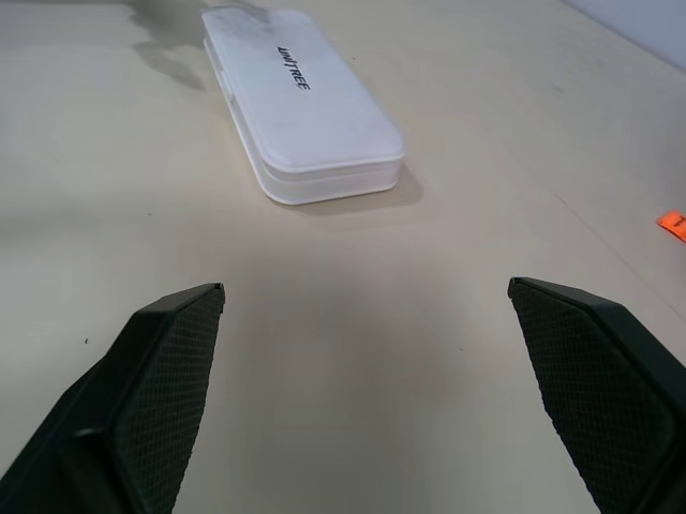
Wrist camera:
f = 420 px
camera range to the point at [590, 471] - 72 mm
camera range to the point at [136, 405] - 60 mm
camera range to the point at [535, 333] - 91 mm
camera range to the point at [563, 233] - 258 mm
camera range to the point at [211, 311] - 97 mm
